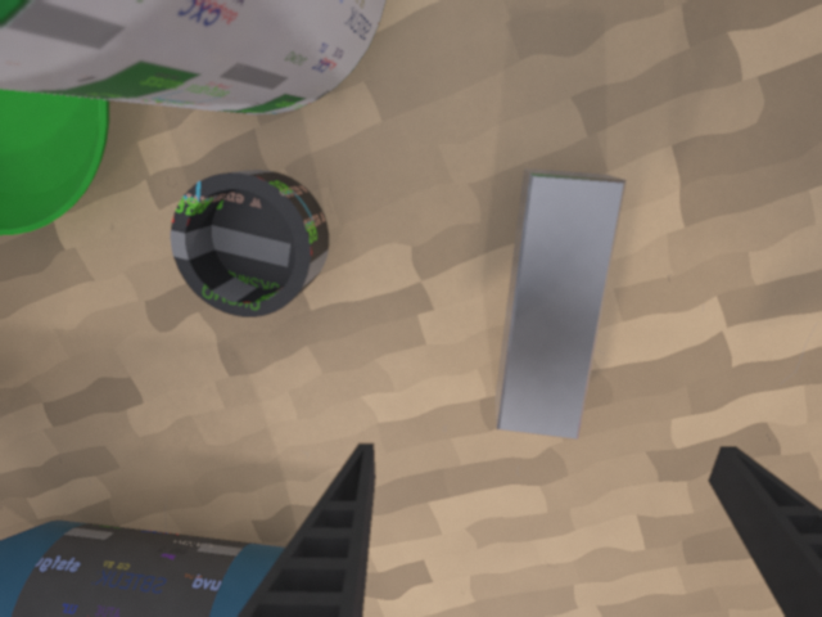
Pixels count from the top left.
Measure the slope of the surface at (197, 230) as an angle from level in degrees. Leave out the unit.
90
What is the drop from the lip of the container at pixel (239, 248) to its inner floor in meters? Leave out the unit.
0.015
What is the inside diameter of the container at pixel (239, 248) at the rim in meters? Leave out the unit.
0.032
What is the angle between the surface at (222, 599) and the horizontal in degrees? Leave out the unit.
64
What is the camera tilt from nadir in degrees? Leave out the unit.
19
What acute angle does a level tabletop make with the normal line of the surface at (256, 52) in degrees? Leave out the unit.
0
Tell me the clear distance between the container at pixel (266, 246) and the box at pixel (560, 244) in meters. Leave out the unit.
0.055
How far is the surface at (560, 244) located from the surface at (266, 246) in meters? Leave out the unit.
0.086
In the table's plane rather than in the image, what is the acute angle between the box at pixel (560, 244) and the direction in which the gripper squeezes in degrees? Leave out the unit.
86
